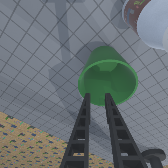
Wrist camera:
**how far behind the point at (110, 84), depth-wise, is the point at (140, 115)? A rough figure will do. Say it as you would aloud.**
four inches

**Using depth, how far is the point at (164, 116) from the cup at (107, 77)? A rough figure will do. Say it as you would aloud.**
nine inches

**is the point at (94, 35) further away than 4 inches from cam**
yes

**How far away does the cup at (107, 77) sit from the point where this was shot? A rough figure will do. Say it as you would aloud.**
nine inches

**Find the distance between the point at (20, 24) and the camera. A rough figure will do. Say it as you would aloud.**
eight inches

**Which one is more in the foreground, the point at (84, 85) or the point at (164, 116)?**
the point at (84, 85)

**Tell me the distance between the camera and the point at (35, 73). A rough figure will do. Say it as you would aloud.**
ten inches

